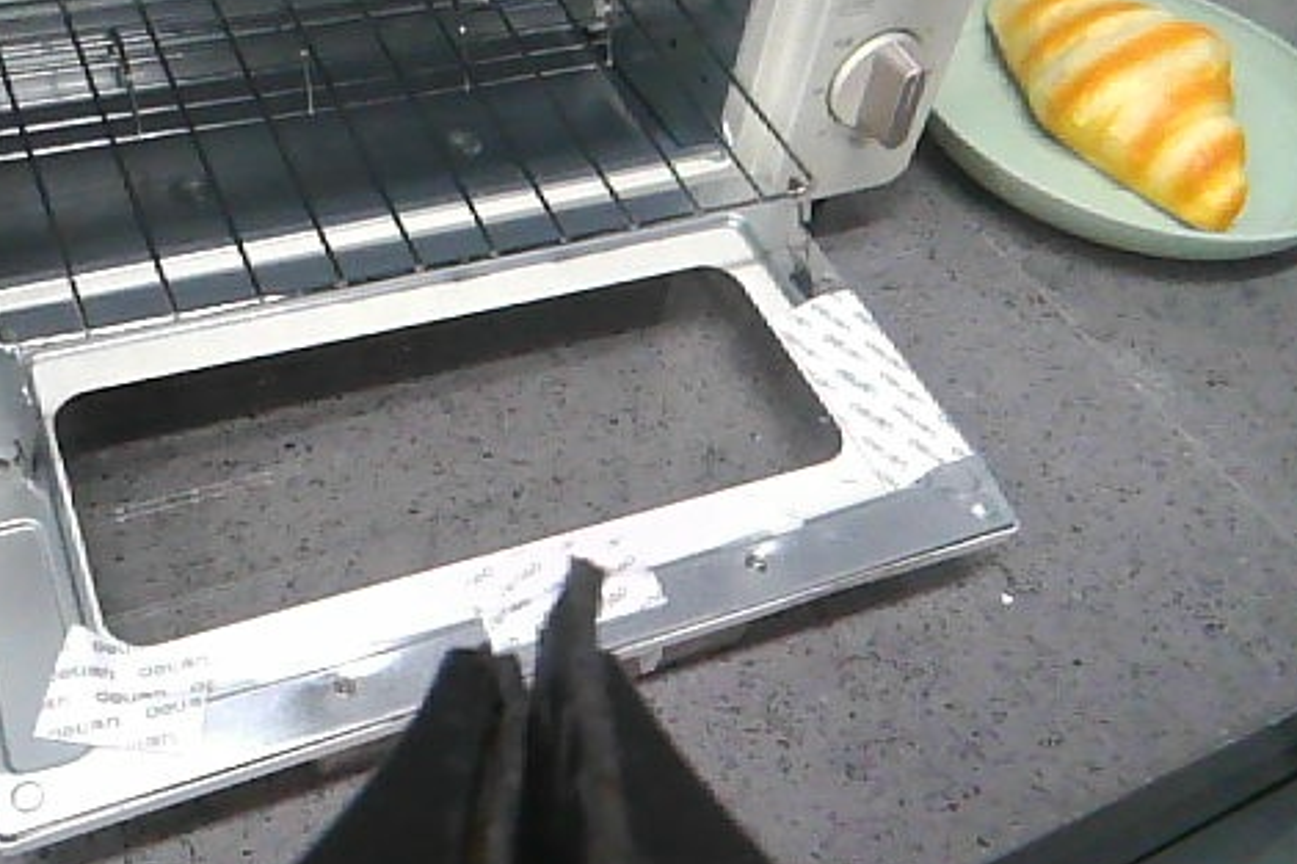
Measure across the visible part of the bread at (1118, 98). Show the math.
Physical size ~ 6.7 cm
Endpoints: (1083, 156), (1170, 15)
Size in pixels = sqrt((1170 - 1083)**2 + (156 - 15)**2) = 166 px
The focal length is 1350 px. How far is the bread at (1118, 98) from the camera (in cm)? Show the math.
Distance from the camera = focal length * physical size / size in pixels = 1350 * 6.7 / 166 = 54.5 cm
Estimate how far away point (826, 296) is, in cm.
44.4
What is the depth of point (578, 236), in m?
0.448
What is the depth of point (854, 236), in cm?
53.3
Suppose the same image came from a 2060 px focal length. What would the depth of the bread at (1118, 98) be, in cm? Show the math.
Distance from the camera = focal length * physical size / size in pixels = 2060 * 6.7 / 166 = 83.1 cm
